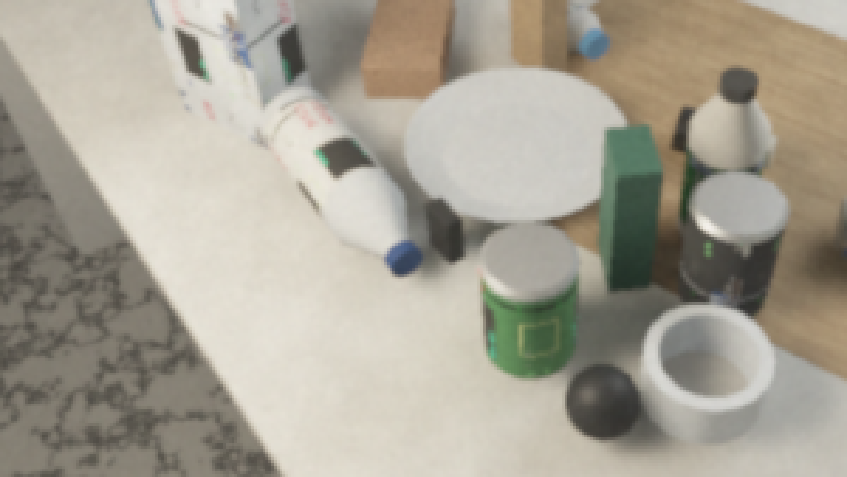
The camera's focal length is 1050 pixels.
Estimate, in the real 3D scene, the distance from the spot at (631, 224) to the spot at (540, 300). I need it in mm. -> 116
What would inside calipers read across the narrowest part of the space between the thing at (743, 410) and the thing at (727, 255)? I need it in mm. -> 15
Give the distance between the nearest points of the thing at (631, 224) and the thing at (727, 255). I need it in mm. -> 23
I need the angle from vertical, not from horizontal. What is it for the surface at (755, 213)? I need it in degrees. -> 90
